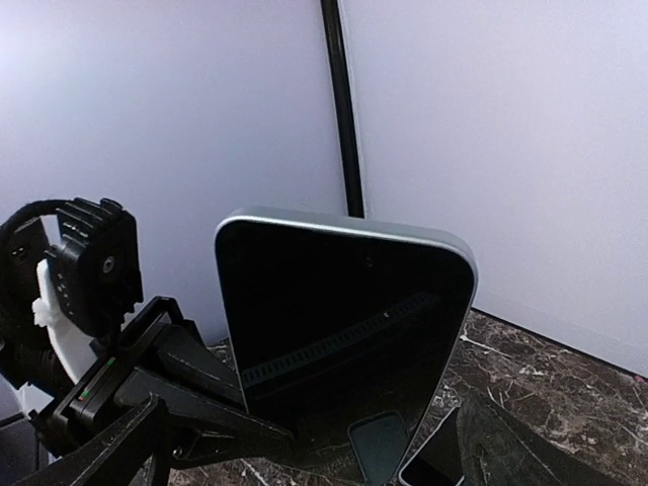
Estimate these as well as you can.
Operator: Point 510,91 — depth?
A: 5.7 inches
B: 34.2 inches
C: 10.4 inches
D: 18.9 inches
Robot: D
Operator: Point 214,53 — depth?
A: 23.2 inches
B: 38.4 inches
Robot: A
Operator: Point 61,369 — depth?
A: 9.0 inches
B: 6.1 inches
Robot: B
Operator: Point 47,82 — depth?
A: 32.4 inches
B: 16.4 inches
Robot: B
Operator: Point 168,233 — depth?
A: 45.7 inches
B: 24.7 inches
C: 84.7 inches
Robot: B
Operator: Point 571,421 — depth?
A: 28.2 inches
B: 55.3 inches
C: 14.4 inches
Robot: C
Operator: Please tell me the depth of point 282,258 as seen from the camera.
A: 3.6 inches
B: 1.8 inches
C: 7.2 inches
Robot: A
